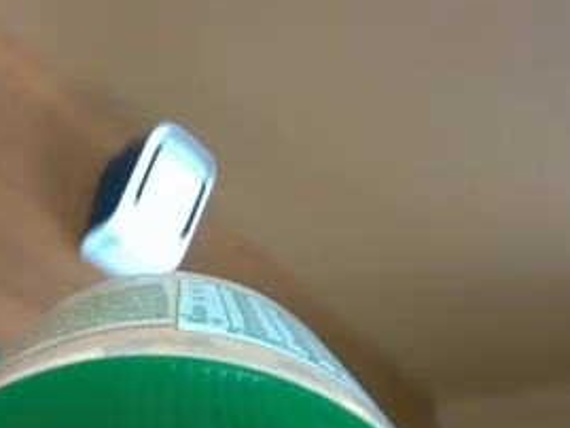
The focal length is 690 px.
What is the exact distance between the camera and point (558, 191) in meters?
0.746

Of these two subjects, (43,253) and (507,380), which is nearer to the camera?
(43,253)

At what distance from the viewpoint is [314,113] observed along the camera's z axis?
685 millimetres

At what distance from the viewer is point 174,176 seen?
2.092 ft

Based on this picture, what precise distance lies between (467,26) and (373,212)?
24.9 centimetres

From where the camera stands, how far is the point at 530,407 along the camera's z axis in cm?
104.6

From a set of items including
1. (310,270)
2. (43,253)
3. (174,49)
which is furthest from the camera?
(310,270)

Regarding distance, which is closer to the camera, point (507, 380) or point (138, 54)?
point (138, 54)

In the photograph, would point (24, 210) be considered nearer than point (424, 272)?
Yes

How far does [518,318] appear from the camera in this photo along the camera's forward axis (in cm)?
93.7

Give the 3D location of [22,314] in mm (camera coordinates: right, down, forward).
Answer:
(-217, 83, 540)

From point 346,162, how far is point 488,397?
54.3 cm

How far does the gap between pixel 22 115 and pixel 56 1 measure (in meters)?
0.106

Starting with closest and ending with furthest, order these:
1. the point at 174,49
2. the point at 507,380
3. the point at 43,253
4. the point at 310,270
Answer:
the point at 43,253
the point at 174,49
the point at 310,270
the point at 507,380

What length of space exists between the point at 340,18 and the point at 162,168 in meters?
0.198

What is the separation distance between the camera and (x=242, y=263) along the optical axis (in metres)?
0.820

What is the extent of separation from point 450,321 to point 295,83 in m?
0.451

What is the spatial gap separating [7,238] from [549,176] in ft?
1.708

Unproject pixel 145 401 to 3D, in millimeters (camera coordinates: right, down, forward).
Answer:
(-14, 18, 65)

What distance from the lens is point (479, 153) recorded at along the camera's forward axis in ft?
2.336

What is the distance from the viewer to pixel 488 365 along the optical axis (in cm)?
104.1

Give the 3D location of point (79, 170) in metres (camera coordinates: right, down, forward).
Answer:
(-0.199, -0.043, 0.650)

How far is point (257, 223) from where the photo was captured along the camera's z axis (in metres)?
0.830
